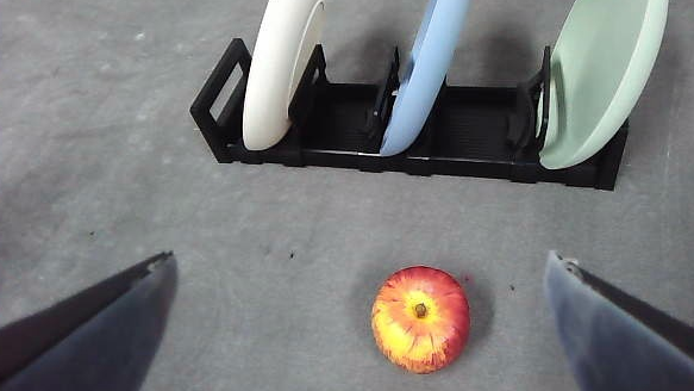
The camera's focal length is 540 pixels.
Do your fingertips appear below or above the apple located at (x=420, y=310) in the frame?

above

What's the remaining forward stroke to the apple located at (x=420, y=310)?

195 millimetres

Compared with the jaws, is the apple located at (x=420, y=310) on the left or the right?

right

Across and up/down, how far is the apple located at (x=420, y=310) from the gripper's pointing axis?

right: 33 millimetres, down: 158 millimetres

